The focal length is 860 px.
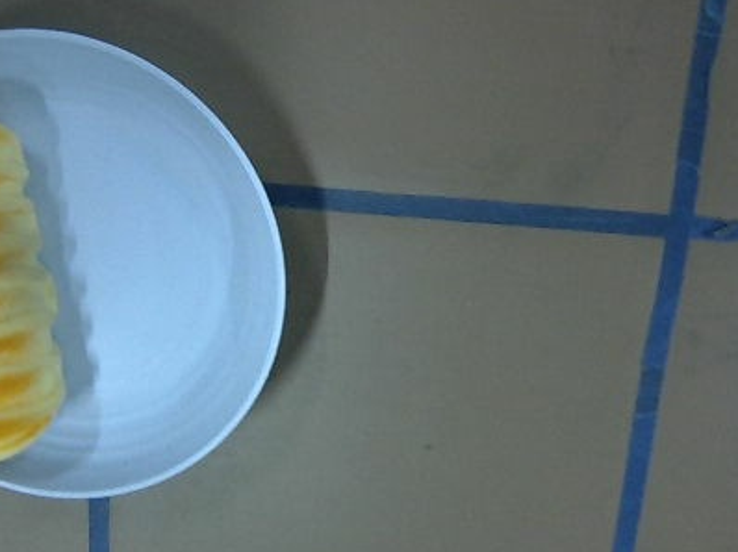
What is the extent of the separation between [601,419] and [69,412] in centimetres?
24.2

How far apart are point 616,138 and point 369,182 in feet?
0.34

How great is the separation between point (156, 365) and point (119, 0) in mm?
157

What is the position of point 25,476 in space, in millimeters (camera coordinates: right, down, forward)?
(-154, 90, 384)

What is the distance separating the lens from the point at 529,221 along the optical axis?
0.36 metres

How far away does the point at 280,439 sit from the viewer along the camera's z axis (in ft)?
1.30

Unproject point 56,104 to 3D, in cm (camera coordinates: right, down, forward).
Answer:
(-13.2, -7.2, 36.7)

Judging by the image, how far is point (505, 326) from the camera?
374 millimetres

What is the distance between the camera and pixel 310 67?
358 mm

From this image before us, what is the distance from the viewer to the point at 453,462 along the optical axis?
38.9 centimetres

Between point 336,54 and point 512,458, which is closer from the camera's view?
point 336,54

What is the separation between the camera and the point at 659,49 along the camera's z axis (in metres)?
0.34

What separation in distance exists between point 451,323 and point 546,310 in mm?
41

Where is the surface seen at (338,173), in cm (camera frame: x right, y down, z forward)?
(-1.3, -4.3, 36.6)

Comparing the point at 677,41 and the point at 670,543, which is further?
the point at 670,543

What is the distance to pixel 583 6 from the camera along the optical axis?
34.3 cm

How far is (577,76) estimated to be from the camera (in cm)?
34.9

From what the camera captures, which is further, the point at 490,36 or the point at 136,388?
the point at 136,388

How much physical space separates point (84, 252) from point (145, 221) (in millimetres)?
32

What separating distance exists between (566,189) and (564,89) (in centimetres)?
4.0

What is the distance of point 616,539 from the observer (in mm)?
390
